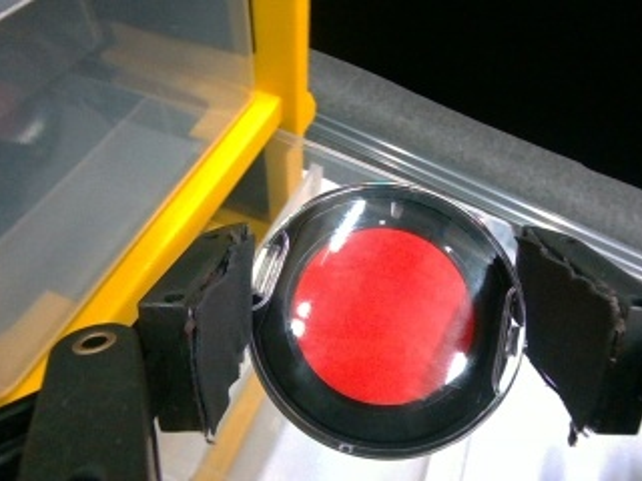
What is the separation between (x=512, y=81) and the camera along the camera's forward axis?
1115 millimetres

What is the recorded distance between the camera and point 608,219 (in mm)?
1179

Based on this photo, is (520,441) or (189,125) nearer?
(189,125)

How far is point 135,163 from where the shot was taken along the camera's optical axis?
0.351 feet

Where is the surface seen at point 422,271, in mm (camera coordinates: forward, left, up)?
(86, -20, -6)

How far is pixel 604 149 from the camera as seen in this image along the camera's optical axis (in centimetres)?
113.3

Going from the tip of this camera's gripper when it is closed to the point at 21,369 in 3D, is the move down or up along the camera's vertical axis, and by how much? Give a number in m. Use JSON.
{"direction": "down", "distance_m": 0.020}

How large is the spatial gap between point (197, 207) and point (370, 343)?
70 millimetres

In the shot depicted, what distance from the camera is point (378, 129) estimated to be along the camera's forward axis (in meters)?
1.30

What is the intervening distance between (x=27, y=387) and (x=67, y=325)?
0.01 meters

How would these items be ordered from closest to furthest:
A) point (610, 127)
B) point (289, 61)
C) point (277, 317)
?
point (277, 317) < point (289, 61) < point (610, 127)

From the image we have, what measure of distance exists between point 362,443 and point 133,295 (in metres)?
0.07

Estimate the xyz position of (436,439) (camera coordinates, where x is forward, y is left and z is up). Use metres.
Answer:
(0.076, -0.020, -0.035)

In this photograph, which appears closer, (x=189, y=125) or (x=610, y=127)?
(x=189, y=125)

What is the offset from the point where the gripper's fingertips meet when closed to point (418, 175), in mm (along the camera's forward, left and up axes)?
(1111, -261, 193)

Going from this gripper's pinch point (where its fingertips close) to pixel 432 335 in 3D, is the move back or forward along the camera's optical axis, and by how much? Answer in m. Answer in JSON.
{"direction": "back", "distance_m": 0.031}

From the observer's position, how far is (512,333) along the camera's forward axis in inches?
3.21

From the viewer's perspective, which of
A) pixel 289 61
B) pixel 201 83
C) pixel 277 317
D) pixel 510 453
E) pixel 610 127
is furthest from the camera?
pixel 610 127

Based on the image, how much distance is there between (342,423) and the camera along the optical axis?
0.08 m

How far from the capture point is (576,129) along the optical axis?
1.13 m

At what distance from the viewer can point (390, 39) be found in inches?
47.86

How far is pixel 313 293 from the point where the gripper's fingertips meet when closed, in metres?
0.03

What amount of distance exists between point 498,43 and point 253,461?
3.636 feet

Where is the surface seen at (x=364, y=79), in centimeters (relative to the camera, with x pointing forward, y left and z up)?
(141.1, -14.2, 52.6)

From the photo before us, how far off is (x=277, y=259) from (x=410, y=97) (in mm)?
1403

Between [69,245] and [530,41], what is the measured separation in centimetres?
116.7
